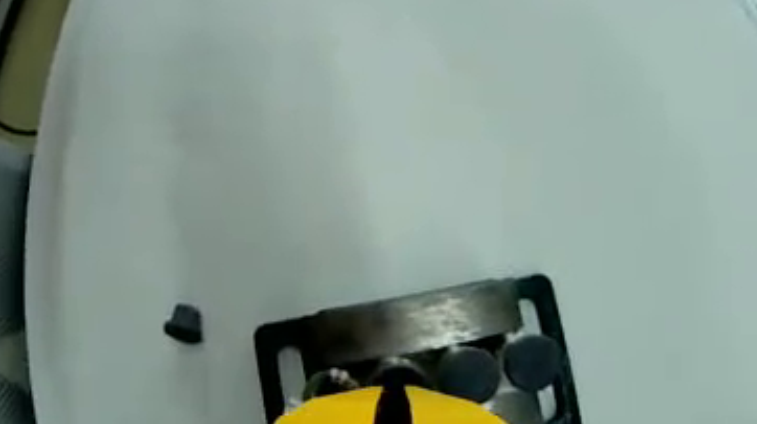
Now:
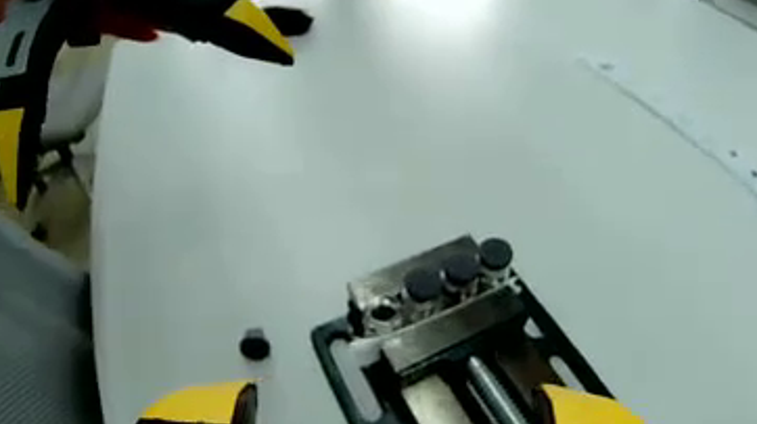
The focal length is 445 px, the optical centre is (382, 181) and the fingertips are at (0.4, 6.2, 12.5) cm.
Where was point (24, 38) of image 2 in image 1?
out of view
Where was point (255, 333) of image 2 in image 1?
[189, 313]
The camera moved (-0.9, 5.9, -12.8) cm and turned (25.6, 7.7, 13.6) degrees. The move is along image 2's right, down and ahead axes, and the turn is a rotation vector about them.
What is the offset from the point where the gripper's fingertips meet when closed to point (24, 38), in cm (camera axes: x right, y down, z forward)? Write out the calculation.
Match in image 1: out of view, so can't triangulate
Estimated depth ≈ 17.0 cm
Right of the camera ≈ -19.1 cm
Down from the camera ≈ -7.6 cm
Offset = (right, down, depth) − fingertips = (-19.1, -7.6, 17.0) − (0.4, 6.2, 12.5) = (-19.5, -13.8, 4.5) cm
Would closing now pinch that exact spot? no
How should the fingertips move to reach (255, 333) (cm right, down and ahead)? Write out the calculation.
Match in image 1: (189, 313)
Lens distortion: large, but it mostly cancels out here
With the camera's turn undone = (189, 313) rotated by (-25.6, -7.7, -13.6) degrees = (113, 686)
Shift in y = 686 − 333 = 353 px
Pixels from centre = 686 − 181 = 505 px
Depth = (focal length × move down − pixels from centre × move ahead) / shift = (445 × 5.9 − 505 × (-12.8)) / 353 = (2625.5 − (-6464)) / 353 = 9089.5 / 353 = 25.7 cm
Right of the camera ≈ -7.9 cm
Down from the camera ≈ 9.5 cm
Offset = (right, down, depth) − fingertips = (-7.9, 9.5, 25.7) − (0.4, 6.2, 12.5) = (-8.3, 3.3, 13.2) cm
Would closing now pinch that exact spot? no
